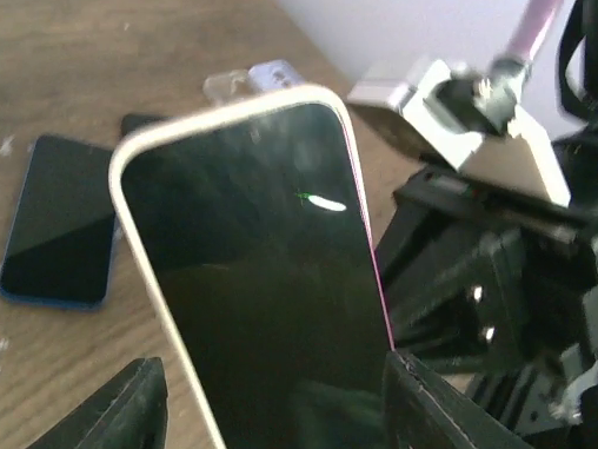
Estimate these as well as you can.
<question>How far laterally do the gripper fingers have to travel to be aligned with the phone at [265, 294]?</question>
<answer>3 mm left</answer>
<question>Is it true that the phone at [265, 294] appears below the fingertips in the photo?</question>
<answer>no</answer>
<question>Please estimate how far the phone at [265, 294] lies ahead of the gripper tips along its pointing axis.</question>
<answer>approximately 54 mm</answer>
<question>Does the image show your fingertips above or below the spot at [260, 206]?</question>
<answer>below</answer>
